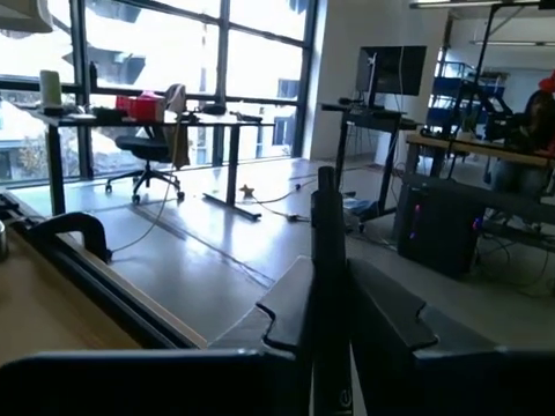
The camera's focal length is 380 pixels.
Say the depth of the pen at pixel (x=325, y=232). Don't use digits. Ten centimetres.
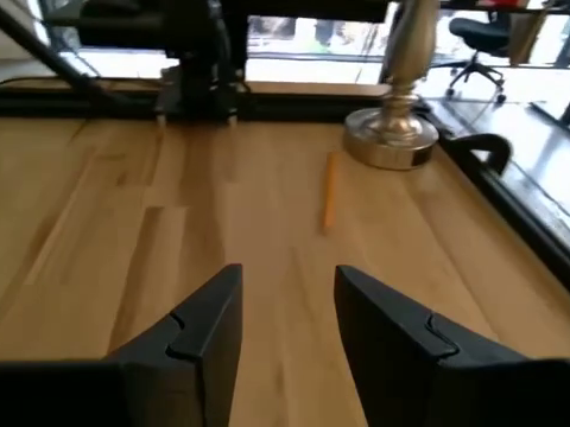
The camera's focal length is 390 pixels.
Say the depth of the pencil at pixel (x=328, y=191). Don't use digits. Forty-six centimetres.
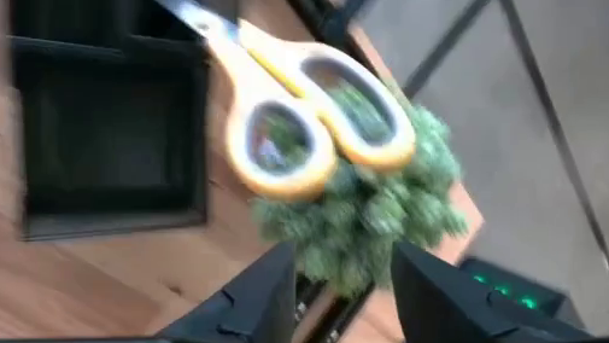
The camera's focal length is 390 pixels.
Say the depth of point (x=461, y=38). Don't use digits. One hundred fifty-eight centimetres.
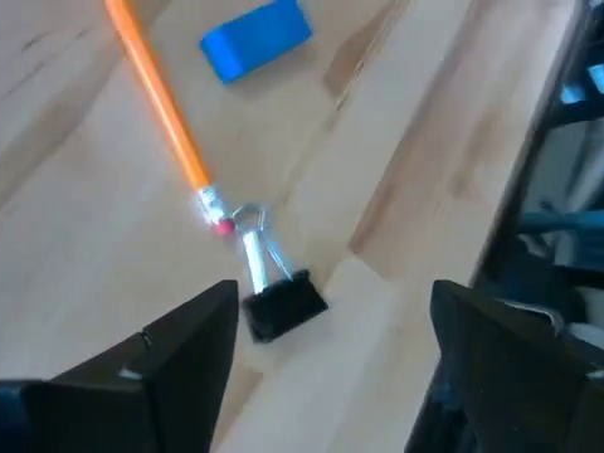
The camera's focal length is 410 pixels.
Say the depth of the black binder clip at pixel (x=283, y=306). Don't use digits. Eighteen centimetres.
